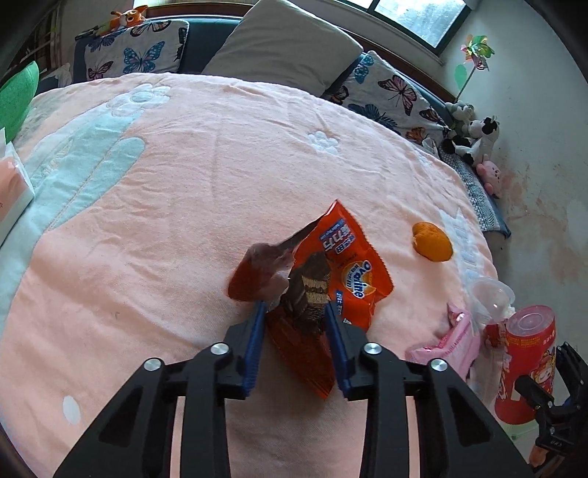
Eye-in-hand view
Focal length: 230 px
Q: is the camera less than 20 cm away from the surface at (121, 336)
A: Yep
